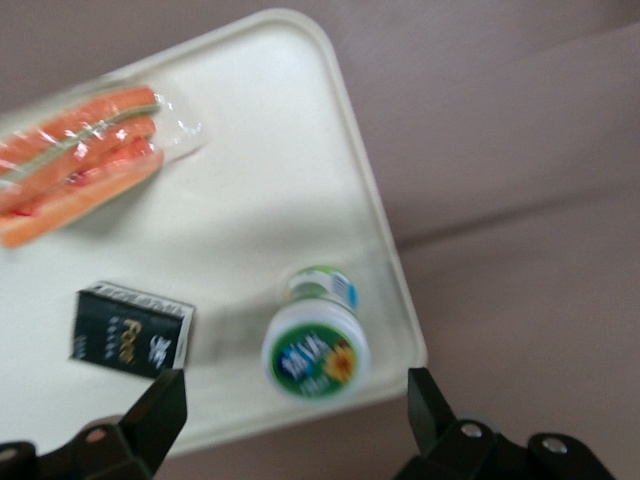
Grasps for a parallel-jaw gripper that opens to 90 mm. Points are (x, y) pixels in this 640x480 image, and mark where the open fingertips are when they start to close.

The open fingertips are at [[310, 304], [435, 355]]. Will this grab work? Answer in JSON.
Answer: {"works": false, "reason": "finger_hits_object"}

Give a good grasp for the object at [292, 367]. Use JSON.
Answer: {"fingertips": [[251, 326], [383, 339]]}

